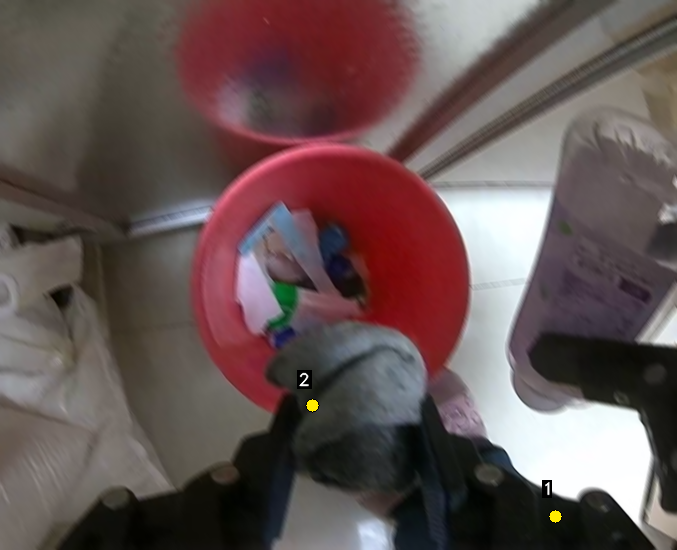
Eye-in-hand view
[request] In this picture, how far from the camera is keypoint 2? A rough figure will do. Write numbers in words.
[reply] One hundred one millimetres.
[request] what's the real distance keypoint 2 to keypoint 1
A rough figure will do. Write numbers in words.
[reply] Seventy-one millimetres.
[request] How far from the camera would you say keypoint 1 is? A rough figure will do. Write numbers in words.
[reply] Fifty-six millimetres.
